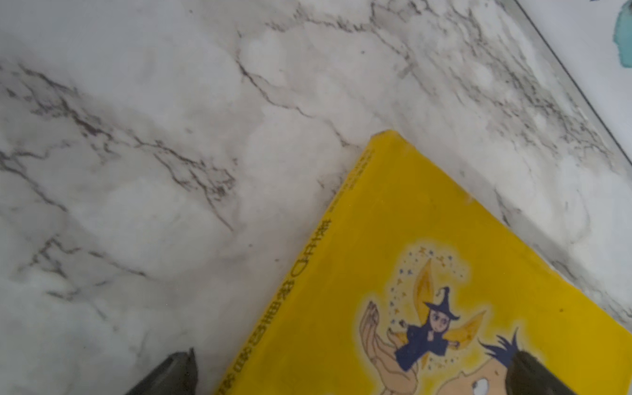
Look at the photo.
- the cartoon cover at x=307, y=362 camera depth (centimetres): 11.1
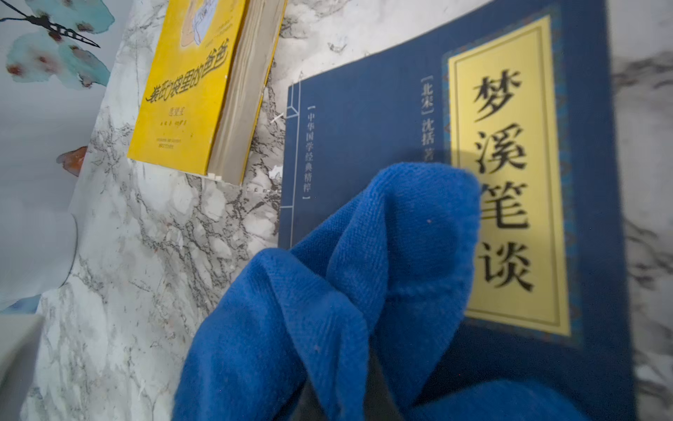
- the dark blue book at x=364, y=127 camera depth (centimetres): 11.6
